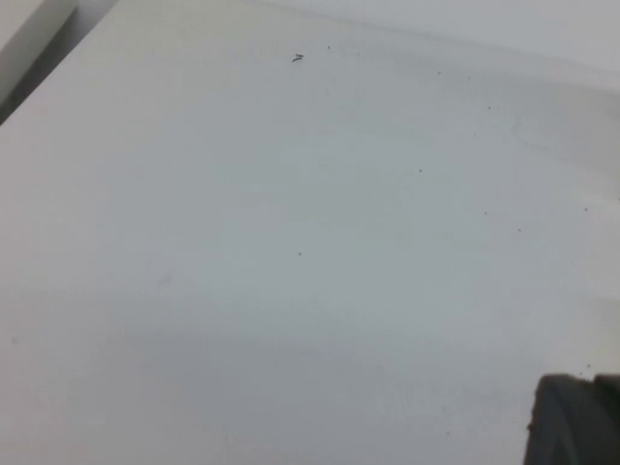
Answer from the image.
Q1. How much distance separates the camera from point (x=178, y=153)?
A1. 0.400 m

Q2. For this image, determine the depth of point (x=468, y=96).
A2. 0.483 m

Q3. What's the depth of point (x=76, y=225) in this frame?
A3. 0.345 m

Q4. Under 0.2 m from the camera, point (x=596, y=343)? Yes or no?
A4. no

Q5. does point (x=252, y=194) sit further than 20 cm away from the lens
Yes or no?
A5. yes

